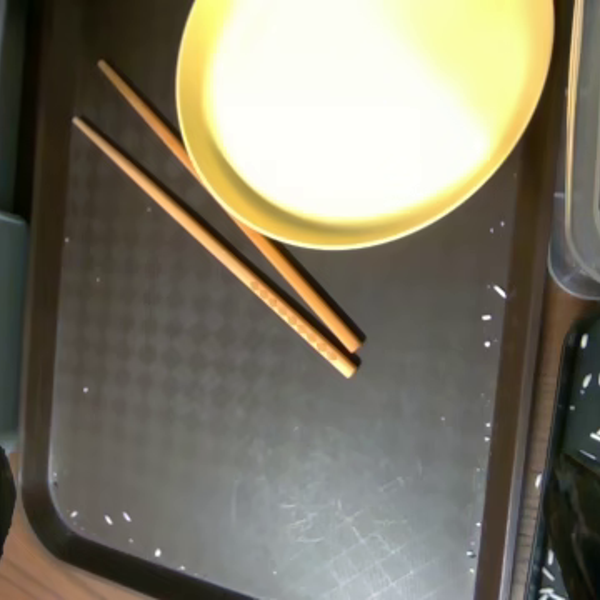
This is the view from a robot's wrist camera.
> Does the brown tray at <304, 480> lie closer than 14 in to the tips of the claw? (yes/no)
Yes.
> How far the fingers are from the chopstick at <285, 310>, in inches?
7.9 in.
> The distance from the gripper fingertips to the yellow plate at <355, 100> is what, in inches?
9.1 in.
